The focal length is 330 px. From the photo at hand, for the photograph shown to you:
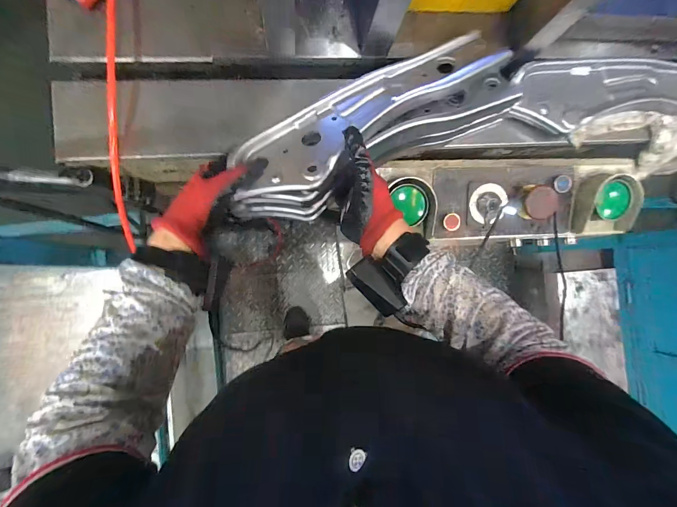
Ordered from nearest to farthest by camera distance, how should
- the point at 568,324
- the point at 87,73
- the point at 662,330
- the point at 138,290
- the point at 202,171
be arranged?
1. the point at 138,290
2. the point at 202,171
3. the point at 87,73
4. the point at 662,330
5. the point at 568,324

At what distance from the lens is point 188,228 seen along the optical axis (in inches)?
14.04

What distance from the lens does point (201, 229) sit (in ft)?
1.217

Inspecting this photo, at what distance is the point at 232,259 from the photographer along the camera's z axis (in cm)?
128.2

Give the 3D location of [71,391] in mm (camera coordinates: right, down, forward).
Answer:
(-224, 116, 275)

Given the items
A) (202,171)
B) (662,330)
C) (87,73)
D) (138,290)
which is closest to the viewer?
(138,290)

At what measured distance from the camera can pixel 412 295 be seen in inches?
14.18

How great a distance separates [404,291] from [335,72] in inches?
13.84

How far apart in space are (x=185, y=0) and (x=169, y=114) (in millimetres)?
163

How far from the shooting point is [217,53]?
0.475m

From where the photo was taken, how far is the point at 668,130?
57.5 cm

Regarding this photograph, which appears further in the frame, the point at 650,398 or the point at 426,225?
the point at 650,398

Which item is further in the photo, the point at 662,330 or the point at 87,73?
the point at 662,330

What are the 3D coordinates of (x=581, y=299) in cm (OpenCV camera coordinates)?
(128.6, 24.5, 172.9)

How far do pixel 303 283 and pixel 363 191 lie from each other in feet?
3.227

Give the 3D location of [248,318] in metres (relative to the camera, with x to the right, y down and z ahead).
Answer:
(-0.358, 0.259, 1.294)

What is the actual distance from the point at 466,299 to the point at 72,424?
1.182 ft

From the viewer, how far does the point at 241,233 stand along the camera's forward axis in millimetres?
1283

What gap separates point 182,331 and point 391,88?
41.9cm

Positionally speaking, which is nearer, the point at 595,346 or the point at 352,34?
the point at 352,34

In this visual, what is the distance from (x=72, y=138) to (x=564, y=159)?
78.7cm

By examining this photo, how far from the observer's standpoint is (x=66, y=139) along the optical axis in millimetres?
461

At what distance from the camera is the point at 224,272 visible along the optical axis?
49.96 inches
